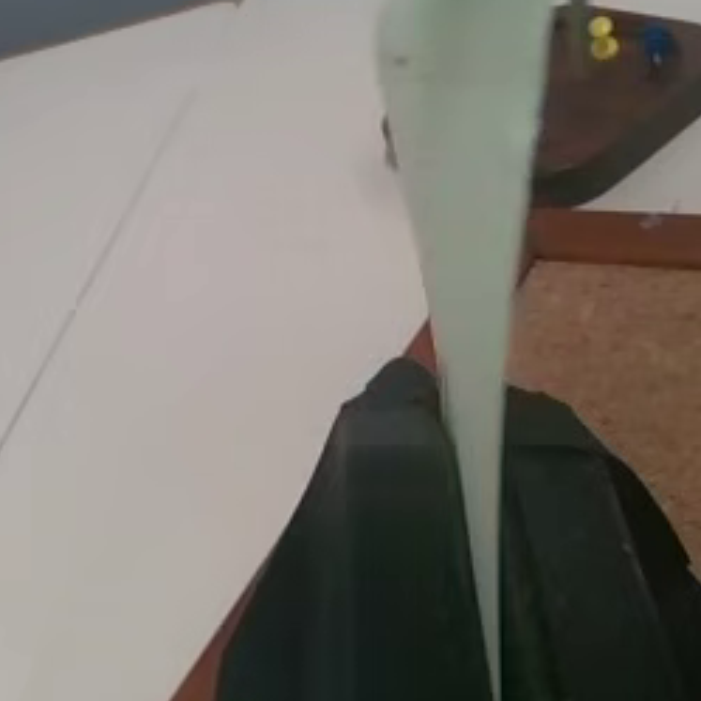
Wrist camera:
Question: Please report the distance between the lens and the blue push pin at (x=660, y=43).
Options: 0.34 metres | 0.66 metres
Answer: 0.34 metres

